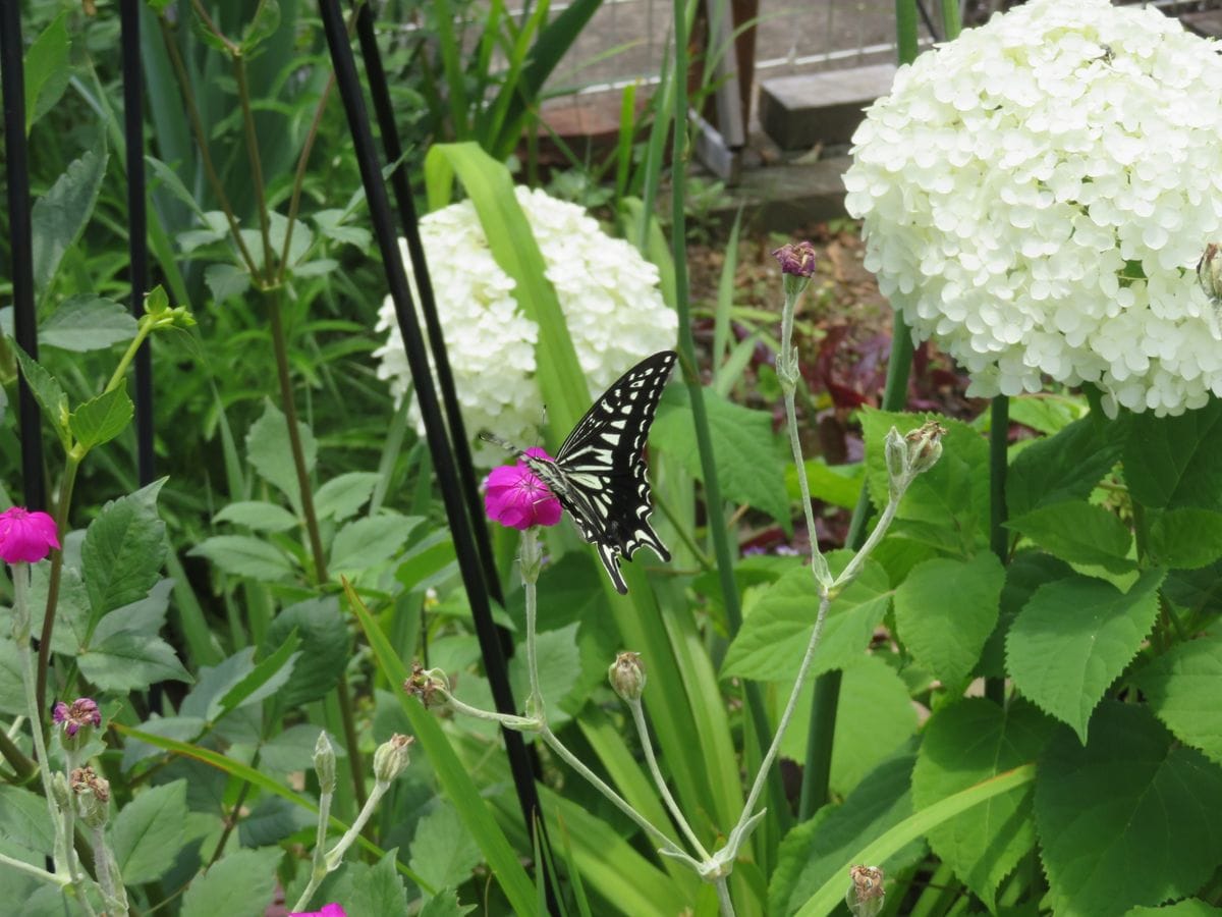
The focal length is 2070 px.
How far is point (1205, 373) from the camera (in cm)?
79.8
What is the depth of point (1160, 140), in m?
0.801
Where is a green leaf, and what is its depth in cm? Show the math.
Position in the image: (1077, 642)
Endpoints: (1026, 697), (1155, 570)
Apparent size = √((1155 − 1026)² + (697 − 570)²) = 181 px
True size ≈ 7.0 cm
Distance from the camera = focal length × true size / apparent size = 2070 × 7.0 / 181 = 80.1 cm
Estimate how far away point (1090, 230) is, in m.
0.799
